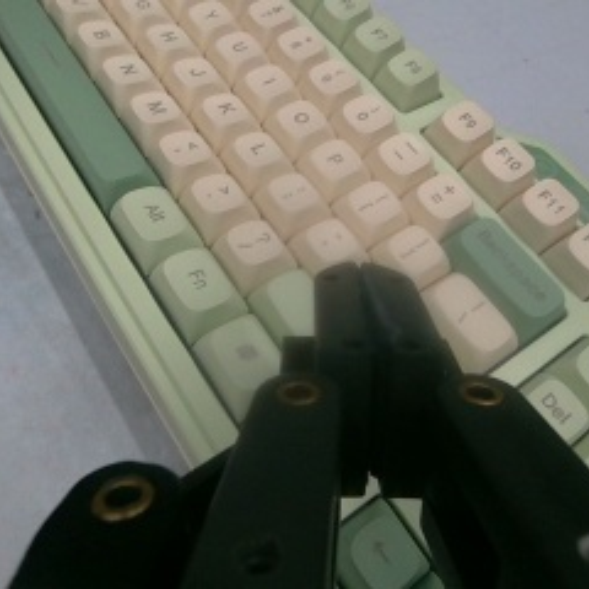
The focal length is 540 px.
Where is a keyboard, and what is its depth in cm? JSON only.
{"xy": [249, 143], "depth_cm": 16.0}
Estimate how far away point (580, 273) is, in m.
0.153
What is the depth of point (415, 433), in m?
0.079
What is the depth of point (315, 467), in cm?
6.0
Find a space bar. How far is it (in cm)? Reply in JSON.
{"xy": [111, 165], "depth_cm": 14.9}
